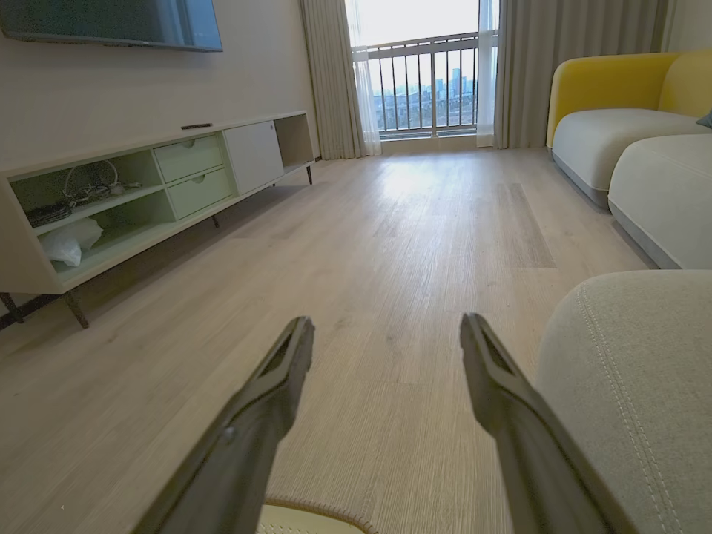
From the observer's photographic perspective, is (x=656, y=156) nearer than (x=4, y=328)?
Yes

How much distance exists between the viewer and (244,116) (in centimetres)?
245.9

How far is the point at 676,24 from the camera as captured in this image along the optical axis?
93.19 inches

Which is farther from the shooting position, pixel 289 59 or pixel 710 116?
pixel 289 59

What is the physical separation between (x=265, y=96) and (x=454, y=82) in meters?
1.73

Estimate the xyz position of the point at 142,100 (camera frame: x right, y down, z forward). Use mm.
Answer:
(-973, -762, 1737)

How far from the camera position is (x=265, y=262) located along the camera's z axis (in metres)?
1.55

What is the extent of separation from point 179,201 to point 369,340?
40.74 inches

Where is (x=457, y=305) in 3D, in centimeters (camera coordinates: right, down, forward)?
(29.8, 11.2, 106.1)

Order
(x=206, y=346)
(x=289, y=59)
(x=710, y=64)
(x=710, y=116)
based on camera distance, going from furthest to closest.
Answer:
(x=289, y=59) → (x=710, y=64) → (x=710, y=116) → (x=206, y=346)

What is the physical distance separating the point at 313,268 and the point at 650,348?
119.9 cm

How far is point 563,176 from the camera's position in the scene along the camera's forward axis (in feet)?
7.01

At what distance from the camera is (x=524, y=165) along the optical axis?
8.257ft

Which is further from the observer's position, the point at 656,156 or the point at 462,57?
the point at 462,57

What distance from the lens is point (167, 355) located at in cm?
104.7

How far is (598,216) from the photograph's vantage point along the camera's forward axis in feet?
4.96

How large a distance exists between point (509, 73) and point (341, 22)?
147.5 cm

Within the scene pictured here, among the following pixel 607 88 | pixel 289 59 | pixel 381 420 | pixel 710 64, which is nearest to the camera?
pixel 381 420

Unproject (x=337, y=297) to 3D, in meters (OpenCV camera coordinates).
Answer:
(-0.059, 0.100, 1.195)

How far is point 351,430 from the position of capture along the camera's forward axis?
72.1 centimetres

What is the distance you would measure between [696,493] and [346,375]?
2.327 ft

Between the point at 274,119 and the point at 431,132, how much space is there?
189.5 centimetres

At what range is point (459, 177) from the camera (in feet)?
7.94
